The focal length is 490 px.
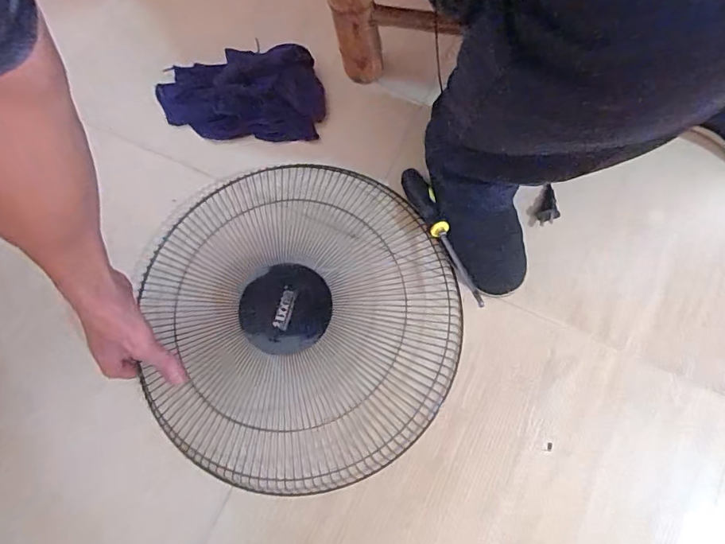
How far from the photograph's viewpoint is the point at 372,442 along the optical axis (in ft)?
1.760

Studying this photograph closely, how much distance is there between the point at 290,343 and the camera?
0.552 metres

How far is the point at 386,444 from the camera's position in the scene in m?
0.538

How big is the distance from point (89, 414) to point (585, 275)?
2.192 ft

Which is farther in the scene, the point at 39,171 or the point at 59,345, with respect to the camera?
the point at 59,345

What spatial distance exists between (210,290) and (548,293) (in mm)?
414

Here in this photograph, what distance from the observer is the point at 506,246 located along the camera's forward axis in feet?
1.890

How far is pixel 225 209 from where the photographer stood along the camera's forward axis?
61.8 centimetres

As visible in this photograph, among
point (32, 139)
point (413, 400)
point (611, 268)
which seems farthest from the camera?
point (611, 268)

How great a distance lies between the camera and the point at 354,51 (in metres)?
0.643

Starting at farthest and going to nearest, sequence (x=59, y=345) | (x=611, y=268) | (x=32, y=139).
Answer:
(x=59, y=345) > (x=611, y=268) > (x=32, y=139)

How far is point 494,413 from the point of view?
575 millimetres

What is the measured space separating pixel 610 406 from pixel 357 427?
305 mm

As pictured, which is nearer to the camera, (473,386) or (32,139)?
(32,139)

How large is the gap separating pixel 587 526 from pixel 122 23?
0.931 metres

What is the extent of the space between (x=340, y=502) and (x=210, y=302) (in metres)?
0.281

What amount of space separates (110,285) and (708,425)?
661mm

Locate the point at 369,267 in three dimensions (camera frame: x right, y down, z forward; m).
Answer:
(0.009, -0.005, 0.581)

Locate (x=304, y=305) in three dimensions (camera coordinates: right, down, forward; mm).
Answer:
(-65, 38, 561)

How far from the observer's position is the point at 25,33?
0.264 metres

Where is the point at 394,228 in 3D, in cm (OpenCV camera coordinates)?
(4.0, -5.2, 59.2)

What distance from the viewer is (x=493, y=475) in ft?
1.820

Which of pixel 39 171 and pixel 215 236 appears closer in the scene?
pixel 39 171
